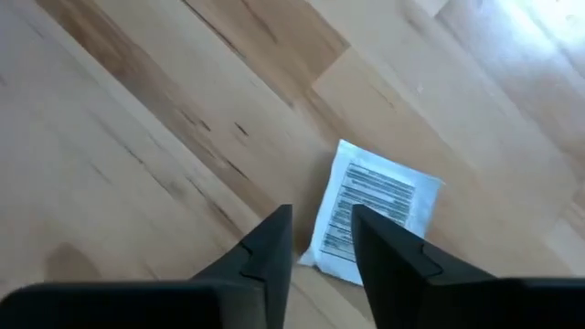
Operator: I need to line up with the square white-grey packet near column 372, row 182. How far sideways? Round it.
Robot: right by 2 cm
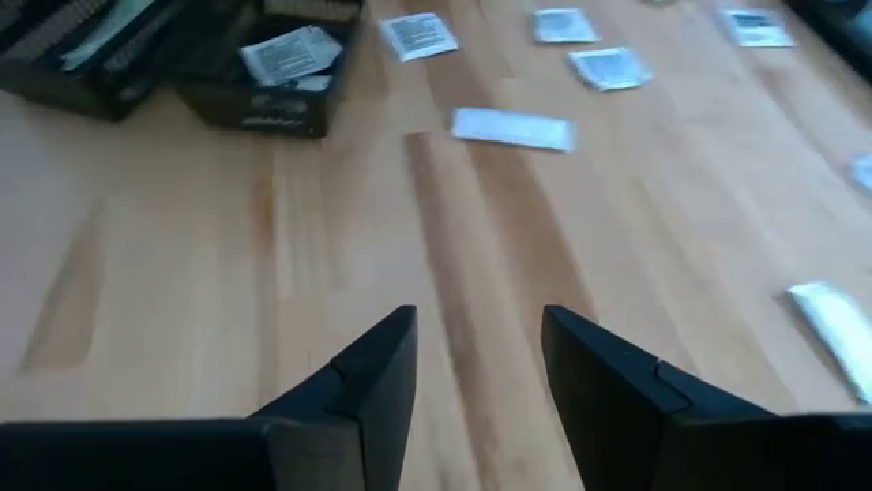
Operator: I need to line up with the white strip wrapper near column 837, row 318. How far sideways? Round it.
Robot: right by 22 cm
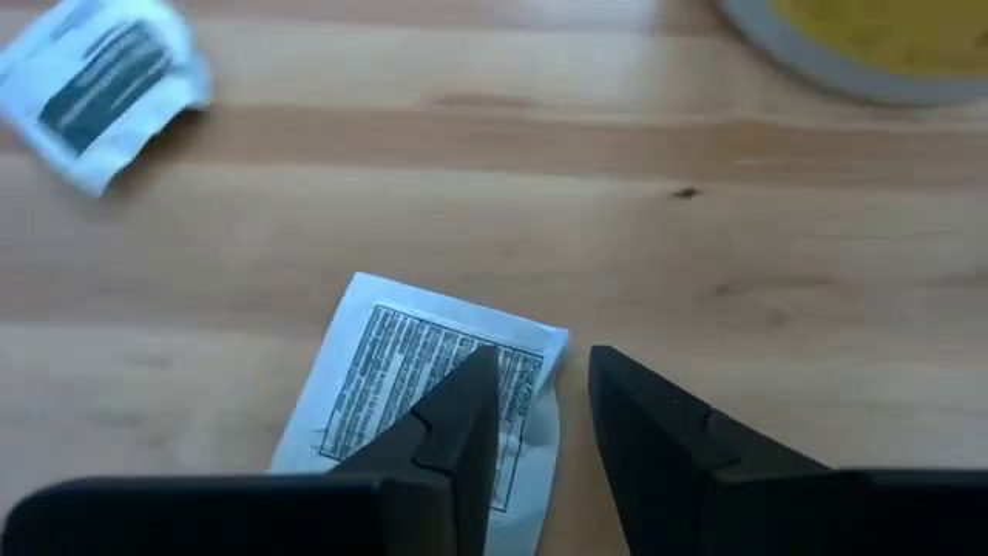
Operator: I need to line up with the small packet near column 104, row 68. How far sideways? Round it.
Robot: left by 12 cm
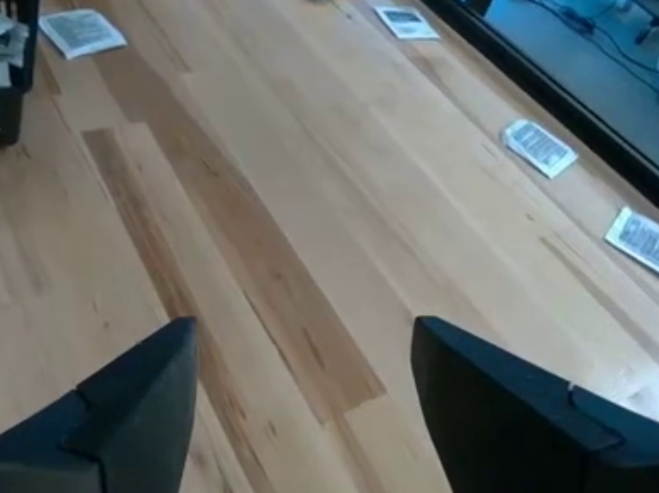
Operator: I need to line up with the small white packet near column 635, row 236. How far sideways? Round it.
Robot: right by 27 cm
